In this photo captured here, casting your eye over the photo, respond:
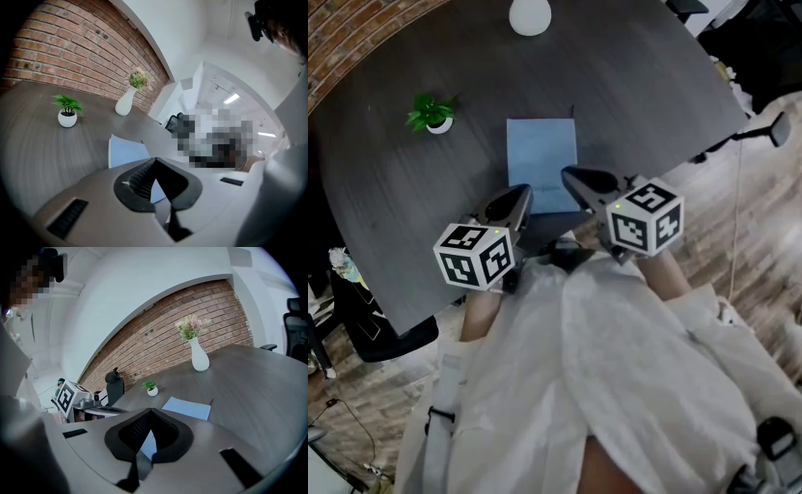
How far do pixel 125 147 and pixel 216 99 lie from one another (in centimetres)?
491.0

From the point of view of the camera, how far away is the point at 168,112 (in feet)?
5.071

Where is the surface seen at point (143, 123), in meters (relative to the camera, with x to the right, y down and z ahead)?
(-0.091, 0.002, 0.569)

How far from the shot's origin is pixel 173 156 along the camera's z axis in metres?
0.377

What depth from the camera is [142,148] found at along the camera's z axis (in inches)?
11.22

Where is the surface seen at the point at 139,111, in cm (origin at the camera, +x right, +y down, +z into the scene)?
(-19.1, -14.5, 83.5)

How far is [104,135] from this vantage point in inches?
9.05

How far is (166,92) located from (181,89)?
0.428 m

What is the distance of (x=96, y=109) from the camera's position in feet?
1.100

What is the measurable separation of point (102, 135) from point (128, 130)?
0.459 feet

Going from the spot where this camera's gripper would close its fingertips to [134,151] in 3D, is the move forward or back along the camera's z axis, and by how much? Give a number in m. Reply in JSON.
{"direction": "forward", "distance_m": 0.137}

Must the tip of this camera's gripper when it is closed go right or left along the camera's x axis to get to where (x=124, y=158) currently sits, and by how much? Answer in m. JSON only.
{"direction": "left", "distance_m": 0.099}

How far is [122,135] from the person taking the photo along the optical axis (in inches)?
11.60

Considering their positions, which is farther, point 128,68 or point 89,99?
point 128,68

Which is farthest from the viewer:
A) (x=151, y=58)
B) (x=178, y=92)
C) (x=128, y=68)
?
(x=178, y=92)

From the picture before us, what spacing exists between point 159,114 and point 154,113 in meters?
0.107

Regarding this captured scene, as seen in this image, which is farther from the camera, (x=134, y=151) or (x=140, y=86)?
(x=140, y=86)

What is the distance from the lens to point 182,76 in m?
1.065

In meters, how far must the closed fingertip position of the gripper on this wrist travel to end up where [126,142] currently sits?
0.193

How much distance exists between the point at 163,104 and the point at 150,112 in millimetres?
294

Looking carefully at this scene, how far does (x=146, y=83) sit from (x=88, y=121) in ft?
1.201

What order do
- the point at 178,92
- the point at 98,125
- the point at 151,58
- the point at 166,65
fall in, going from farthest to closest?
the point at 178,92 → the point at 166,65 → the point at 151,58 → the point at 98,125

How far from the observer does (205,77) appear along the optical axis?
264.5 cm

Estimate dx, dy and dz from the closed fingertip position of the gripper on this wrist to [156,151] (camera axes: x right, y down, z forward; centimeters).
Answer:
(-0.3, 7.9, 22.3)

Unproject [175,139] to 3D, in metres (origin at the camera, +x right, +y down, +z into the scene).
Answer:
(0.190, 0.150, 0.672)

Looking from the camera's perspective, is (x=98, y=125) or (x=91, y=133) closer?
(x=91, y=133)

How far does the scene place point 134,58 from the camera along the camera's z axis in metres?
0.554
